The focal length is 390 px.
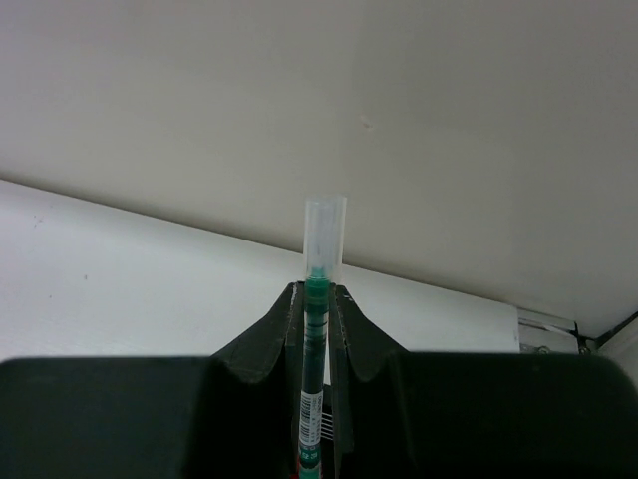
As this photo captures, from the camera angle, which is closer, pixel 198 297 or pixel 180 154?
pixel 180 154

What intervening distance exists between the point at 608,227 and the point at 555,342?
0.496ft

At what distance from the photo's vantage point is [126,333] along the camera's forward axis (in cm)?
36.4

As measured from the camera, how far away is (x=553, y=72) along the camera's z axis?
227 mm

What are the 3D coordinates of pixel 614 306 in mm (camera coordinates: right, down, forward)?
(291, 67, 377)

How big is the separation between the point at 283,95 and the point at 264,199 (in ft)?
0.390

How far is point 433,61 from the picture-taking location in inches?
9.42

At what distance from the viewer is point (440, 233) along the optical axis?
356mm

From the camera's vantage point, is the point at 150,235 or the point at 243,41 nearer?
the point at 243,41

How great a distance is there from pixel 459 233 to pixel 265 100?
7.92 inches

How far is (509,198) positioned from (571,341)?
203mm

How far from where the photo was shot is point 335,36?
24.2 centimetres

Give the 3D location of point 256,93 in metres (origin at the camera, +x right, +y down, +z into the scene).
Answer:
(-0.043, -0.106, 0.289)

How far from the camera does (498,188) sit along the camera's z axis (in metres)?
0.302

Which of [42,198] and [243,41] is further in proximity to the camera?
[42,198]

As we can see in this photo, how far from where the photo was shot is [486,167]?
0.290 meters

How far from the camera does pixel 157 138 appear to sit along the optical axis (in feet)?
1.154

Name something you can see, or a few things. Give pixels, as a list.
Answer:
- green pen (323,235)
